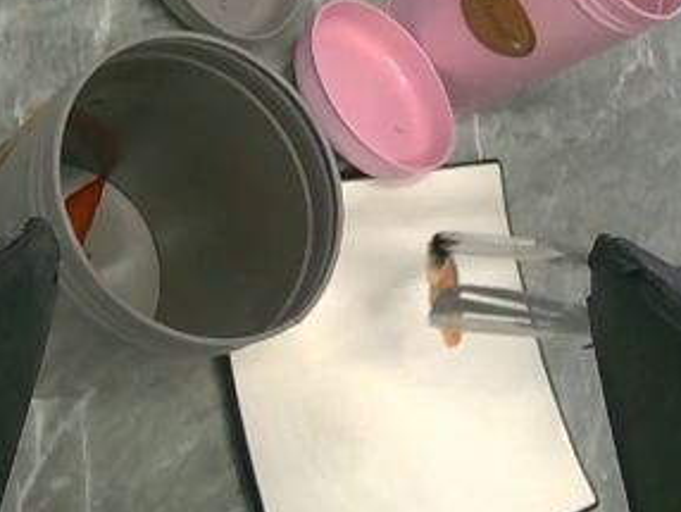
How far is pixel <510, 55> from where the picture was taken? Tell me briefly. Looking through the camera, pixel <510, 55> is about 0.529 m away.
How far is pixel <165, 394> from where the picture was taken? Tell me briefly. Looking through the camera, pixel <165, 394> is about 0.446 m away.
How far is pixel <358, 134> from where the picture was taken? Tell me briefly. Looking through the camera, pixel <358, 134> is about 0.495 m away.
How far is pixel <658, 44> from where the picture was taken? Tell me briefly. Looking through the camera, pixel <658, 44> is about 0.769 m away.
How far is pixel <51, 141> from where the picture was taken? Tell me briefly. Looking through the camera, pixel <51, 141> is about 0.274 m away.
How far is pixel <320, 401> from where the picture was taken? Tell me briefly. Looking through the camera, pixel <320, 401> is about 0.479 m away.
